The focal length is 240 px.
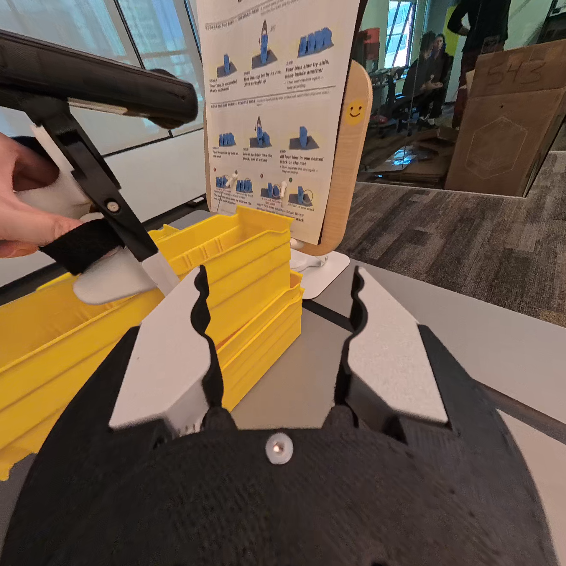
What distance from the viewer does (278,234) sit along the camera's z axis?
25.4cm

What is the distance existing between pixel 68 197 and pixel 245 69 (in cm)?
34.0

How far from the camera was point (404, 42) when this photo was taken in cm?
425.9

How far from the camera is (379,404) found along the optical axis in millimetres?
63

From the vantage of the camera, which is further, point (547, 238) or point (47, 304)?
point (547, 238)

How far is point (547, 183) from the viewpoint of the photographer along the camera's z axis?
206.7 cm

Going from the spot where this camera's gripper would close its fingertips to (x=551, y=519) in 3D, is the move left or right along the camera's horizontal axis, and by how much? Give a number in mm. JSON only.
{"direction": "right", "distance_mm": 243}

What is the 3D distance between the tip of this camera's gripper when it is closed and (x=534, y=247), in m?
2.086

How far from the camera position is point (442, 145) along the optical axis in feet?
8.578

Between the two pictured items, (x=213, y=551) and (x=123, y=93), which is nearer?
(x=213, y=551)

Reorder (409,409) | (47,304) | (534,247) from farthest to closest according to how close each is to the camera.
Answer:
(534,247) → (47,304) → (409,409)

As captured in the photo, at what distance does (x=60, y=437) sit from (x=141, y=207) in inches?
127.37

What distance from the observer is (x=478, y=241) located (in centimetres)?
162.1

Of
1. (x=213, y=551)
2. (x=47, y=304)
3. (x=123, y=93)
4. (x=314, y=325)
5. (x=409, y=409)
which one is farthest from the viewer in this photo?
(x=314, y=325)

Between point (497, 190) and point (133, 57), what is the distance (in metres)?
3.588

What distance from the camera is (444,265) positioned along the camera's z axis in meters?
1.503

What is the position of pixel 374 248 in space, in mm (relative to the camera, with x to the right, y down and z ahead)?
(682, -259, 1764)

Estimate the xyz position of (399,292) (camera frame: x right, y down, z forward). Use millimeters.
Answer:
(218, 18, 444)

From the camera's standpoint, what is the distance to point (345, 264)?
52.4 centimetres

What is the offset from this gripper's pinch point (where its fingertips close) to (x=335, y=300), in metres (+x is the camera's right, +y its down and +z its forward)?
(0.102, 0.047, 0.301)

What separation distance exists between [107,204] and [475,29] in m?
4.882

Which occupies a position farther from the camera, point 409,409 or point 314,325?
point 314,325

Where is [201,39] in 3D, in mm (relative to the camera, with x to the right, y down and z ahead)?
(-132, -395, 385)

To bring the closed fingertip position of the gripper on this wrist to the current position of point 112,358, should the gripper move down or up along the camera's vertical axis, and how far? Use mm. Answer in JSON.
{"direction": "down", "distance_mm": 37}

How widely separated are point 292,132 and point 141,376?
35.8 cm

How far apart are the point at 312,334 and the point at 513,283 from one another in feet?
4.980

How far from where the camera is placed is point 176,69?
103.06 inches
